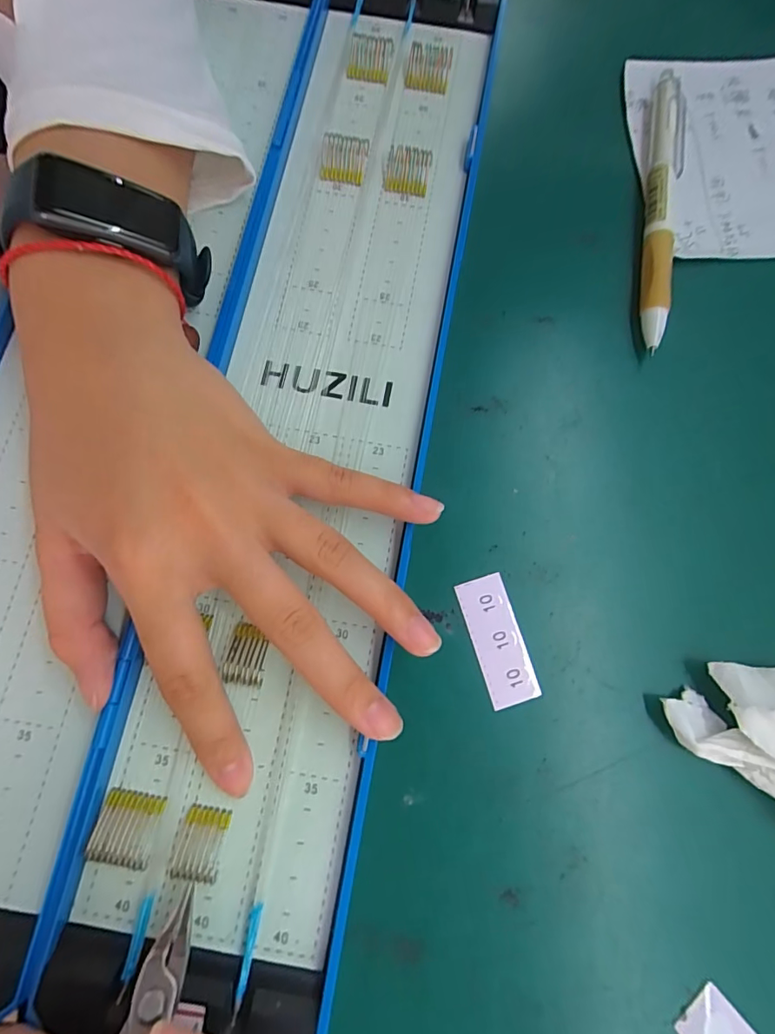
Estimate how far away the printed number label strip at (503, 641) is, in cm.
17.7
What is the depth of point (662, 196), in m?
0.208
